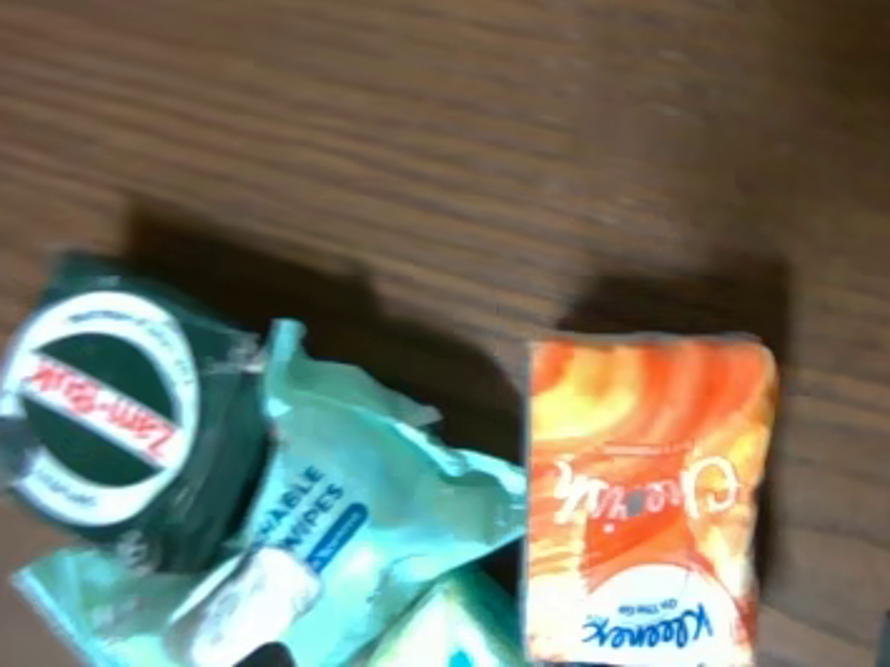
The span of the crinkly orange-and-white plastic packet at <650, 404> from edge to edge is 49 millimeters.
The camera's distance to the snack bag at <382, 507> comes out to 178 millimeters.
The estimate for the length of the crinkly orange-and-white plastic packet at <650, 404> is 72 millimeters.
